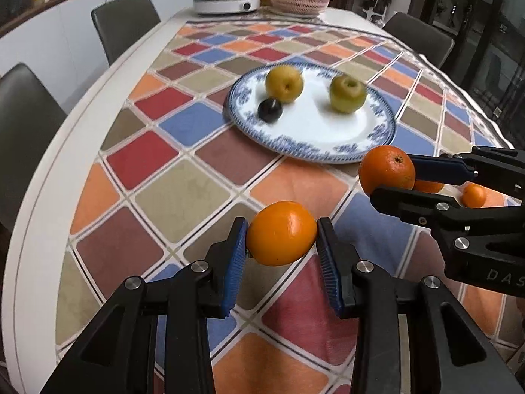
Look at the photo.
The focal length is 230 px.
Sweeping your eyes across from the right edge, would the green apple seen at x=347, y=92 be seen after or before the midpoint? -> before
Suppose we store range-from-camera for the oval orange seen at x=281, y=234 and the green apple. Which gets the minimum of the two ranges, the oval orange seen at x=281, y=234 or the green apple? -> the oval orange
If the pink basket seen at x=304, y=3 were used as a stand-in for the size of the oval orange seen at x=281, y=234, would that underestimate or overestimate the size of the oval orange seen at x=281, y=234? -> overestimate
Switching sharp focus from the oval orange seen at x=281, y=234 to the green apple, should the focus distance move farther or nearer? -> farther
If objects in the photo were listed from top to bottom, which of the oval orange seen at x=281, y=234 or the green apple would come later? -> the oval orange
